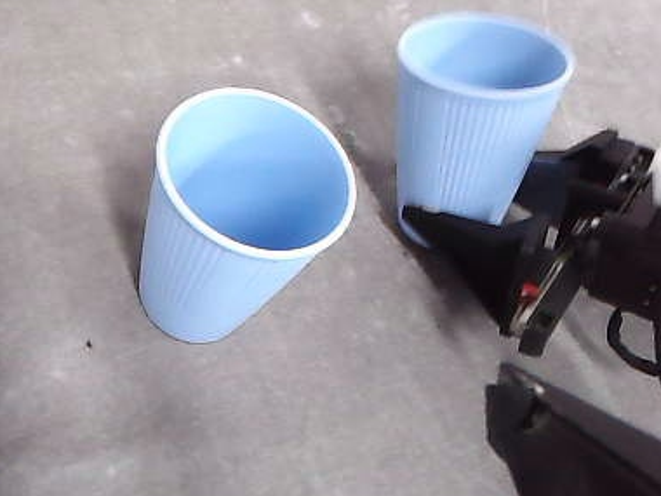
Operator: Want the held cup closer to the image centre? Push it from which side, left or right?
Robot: right
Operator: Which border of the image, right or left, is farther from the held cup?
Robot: left
